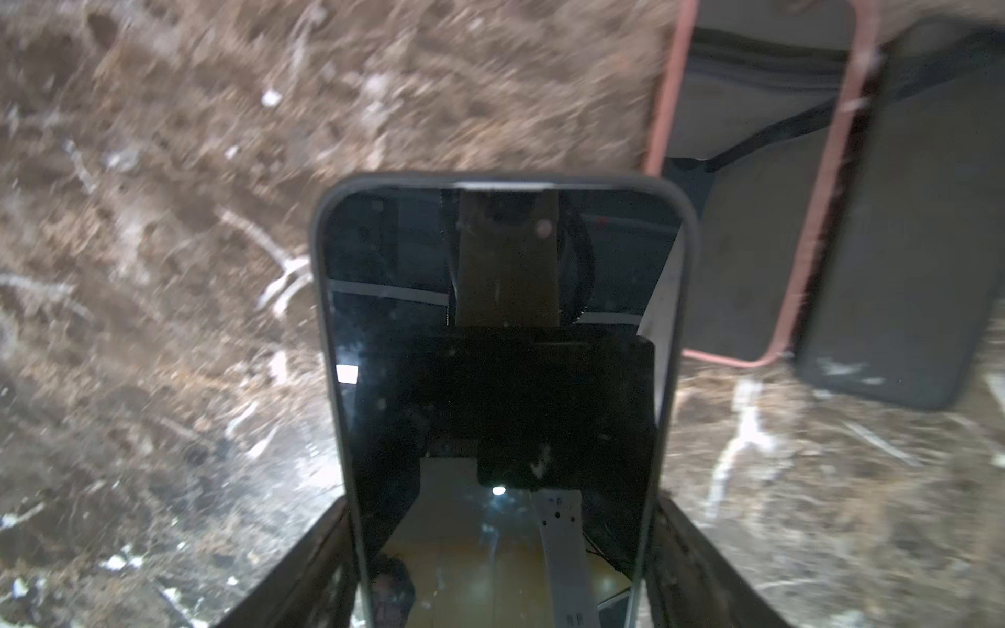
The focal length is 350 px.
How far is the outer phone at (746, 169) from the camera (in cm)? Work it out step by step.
Physical span: about 7.9 cm
Edge pixels: (649, 144), (831, 191)
Span in pixels = sqrt((831 - 649)^2 + (191 - 144)^2) = 188 px
Distance = focal length * physical span / span in pixels = 350 * 7.9 / 188 = 14.7 cm
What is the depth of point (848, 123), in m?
0.146
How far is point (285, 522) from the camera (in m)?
0.188
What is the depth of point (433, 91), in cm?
16.2
